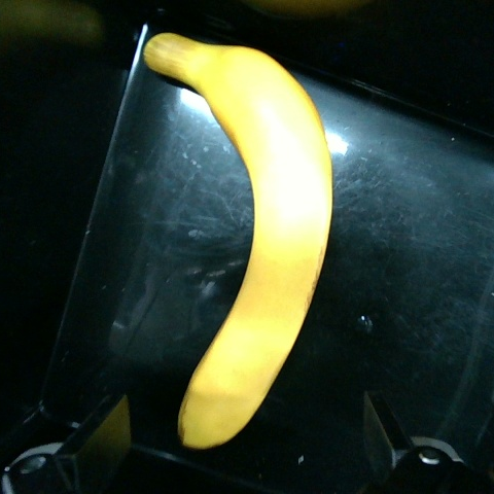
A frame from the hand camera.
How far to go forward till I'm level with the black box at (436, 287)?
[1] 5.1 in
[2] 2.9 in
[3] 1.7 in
3
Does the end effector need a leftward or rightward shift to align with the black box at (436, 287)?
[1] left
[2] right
2
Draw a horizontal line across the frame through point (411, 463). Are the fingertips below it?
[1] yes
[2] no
2
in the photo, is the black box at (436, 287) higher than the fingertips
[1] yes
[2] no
1
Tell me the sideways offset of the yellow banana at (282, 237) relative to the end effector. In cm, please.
1.4 cm to the right
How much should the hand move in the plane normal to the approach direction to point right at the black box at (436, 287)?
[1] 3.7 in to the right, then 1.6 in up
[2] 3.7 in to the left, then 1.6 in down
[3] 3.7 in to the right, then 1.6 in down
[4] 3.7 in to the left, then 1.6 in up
1
